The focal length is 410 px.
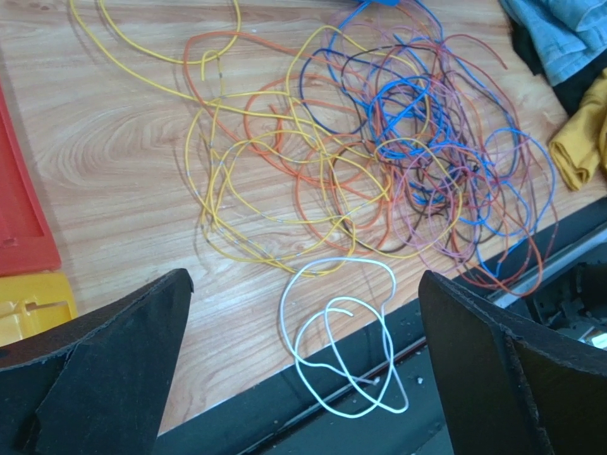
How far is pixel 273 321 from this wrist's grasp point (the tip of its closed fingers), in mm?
142

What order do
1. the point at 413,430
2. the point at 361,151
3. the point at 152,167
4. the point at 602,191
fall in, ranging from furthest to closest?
the point at 602,191 → the point at 361,151 → the point at 413,430 → the point at 152,167

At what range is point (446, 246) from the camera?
37.4cm

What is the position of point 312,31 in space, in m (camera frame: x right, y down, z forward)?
(0.008, -0.173, 0.361)

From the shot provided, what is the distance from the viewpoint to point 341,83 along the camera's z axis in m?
0.363

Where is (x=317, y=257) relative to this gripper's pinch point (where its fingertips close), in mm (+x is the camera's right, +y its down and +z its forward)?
(10, 2, 162)

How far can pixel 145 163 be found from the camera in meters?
0.265

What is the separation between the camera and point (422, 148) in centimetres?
37.0

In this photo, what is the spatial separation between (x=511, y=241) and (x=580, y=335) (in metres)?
0.130

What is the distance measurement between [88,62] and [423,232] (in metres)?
0.291

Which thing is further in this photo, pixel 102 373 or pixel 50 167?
pixel 50 167

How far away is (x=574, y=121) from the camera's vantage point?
1.740 feet

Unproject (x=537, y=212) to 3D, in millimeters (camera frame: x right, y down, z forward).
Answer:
(266, -18, 463)

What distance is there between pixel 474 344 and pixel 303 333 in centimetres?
20.0

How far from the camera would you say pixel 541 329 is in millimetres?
93

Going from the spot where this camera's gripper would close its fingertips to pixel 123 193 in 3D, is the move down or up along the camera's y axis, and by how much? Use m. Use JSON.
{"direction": "up", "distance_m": 0.042}

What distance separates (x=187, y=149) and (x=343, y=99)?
0.150 m

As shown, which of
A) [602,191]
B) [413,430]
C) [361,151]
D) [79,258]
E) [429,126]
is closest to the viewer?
[79,258]

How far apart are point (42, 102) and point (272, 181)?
0.500 feet

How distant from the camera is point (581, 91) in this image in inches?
22.13

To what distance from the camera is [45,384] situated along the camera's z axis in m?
0.067

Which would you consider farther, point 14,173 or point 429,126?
point 429,126

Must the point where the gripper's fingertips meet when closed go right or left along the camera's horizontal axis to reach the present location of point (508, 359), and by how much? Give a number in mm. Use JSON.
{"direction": "right", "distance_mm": 42}

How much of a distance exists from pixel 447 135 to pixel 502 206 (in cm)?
9.9

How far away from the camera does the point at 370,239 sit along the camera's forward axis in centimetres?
33.9

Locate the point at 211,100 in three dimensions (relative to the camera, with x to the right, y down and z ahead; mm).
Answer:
(-66, -91, 297)

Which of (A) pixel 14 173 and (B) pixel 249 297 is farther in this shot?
(B) pixel 249 297
